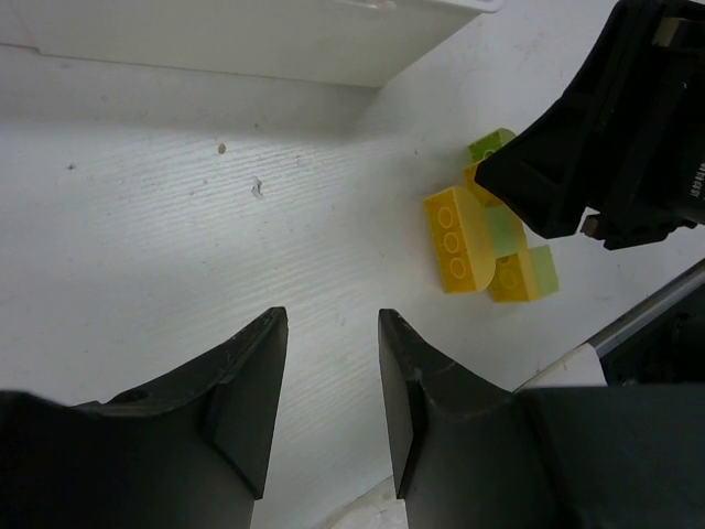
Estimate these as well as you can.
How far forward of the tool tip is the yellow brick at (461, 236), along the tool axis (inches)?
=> 3.7
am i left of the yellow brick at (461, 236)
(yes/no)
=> yes
